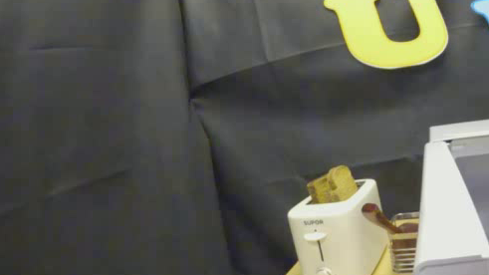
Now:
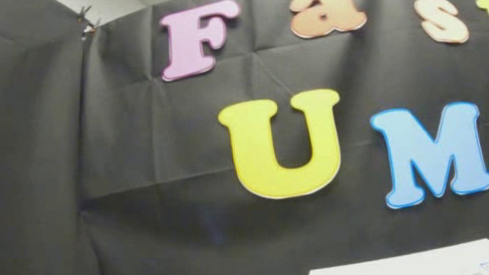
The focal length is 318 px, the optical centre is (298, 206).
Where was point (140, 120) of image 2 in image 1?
[246, 14]
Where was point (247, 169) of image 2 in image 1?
[358, 43]
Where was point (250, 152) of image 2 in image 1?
[359, 29]
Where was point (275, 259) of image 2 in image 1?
[391, 128]
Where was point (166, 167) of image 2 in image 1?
[277, 48]
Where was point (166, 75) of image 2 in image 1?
out of view
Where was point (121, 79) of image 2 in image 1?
out of view
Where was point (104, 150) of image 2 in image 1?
[211, 43]
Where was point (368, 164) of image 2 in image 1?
[475, 44]
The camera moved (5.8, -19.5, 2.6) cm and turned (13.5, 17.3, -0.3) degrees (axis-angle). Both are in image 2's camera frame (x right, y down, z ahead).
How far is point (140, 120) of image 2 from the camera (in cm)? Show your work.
Match in image 1: (246, 14)
Lens distortion: too large to triangulate
Depth by eye ≈ 88.0 cm
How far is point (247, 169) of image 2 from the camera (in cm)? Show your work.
Match in image 1: (358, 43)
Lens distortion: too large to triangulate
Depth by eye ≈ 87.3 cm
